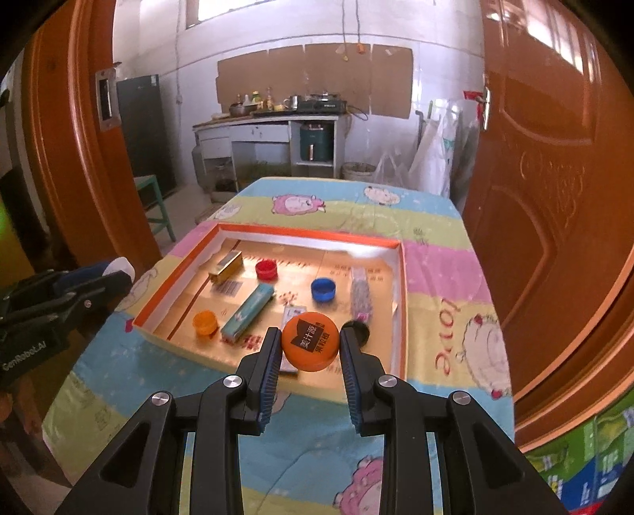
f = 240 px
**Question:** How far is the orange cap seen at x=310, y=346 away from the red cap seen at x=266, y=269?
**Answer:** Approximately 0.232 metres.

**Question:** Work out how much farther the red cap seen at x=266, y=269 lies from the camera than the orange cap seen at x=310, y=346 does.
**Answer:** Approximately 0.220 metres.

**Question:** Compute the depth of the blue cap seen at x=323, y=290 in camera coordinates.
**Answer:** Approximately 0.300 metres.

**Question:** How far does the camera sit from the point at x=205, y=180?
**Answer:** Approximately 2.030 metres.

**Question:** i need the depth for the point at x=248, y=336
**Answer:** Approximately 0.260 metres.

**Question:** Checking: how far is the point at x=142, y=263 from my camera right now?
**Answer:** Approximately 0.342 metres.

